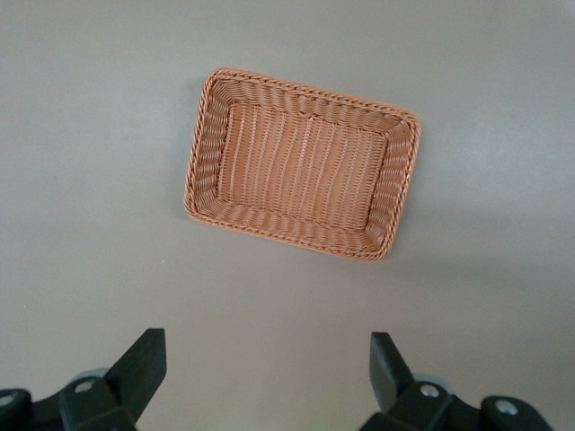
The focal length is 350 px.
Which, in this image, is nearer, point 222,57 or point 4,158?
point 222,57

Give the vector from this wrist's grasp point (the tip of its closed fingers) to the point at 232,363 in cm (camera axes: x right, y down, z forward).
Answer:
(-10.2, 21.6, 50.7)

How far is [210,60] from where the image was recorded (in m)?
0.587

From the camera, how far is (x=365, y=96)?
586 mm

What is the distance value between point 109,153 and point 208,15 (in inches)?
11.60

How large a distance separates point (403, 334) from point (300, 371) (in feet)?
0.684

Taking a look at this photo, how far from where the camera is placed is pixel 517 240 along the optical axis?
614 mm

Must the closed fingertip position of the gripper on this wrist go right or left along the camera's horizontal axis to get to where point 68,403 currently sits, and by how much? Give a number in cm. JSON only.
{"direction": "left", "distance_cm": 5.3}

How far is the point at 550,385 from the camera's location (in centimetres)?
65.2

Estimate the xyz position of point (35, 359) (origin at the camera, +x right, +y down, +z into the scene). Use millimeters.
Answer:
(-507, 279, 687)

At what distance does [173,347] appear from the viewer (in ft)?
2.202

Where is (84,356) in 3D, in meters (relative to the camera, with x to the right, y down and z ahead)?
(-0.406, 0.272, 0.682)

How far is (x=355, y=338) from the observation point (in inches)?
25.72

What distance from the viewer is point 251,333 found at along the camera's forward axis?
2.166ft

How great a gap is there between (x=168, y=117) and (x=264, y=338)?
43.9 cm

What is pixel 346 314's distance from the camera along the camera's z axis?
64.7cm

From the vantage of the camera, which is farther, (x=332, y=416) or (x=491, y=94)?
(x=332, y=416)

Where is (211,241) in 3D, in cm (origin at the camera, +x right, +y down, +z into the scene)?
(-14.4, 4.1, 63.6)

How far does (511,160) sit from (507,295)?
244 mm

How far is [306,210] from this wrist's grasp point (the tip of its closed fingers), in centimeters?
45.9

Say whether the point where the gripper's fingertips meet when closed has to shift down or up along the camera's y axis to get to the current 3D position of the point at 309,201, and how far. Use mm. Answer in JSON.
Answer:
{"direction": "up", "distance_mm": 93}

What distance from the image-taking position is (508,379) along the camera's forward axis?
2.144 feet

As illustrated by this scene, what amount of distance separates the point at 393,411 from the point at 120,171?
63.9 cm

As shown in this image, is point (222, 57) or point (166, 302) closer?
point (222, 57)

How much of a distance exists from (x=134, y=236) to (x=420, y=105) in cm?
55.8
